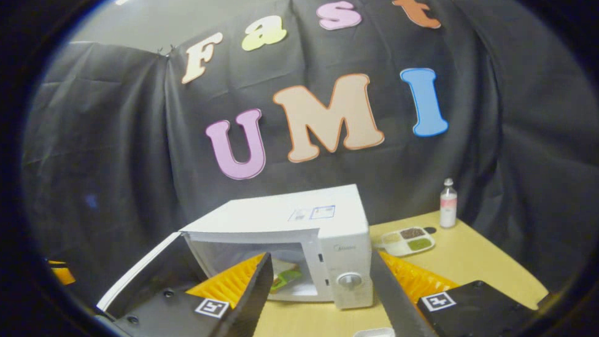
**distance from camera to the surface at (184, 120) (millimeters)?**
Looks like 838mm.

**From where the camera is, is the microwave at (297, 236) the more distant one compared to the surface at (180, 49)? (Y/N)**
N

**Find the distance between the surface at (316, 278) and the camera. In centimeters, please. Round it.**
35cm.

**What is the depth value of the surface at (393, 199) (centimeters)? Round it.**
Looks like 73cm.

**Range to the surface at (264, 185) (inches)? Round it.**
Somewhere near 32in.

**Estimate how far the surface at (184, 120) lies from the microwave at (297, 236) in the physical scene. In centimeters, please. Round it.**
My estimate is 87cm.

